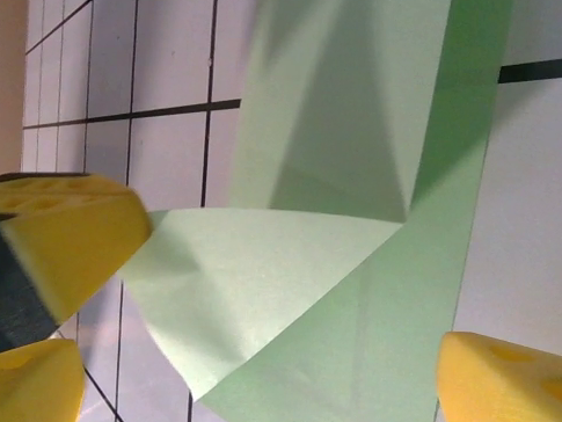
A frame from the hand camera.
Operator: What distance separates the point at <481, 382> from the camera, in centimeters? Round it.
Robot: 8cm
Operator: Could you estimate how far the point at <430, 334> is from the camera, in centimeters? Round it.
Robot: 12cm
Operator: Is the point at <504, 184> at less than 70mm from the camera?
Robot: no
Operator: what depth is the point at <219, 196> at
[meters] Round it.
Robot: 0.20m
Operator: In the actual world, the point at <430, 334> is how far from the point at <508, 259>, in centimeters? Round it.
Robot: 3cm
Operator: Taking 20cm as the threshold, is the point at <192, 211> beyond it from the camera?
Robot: no
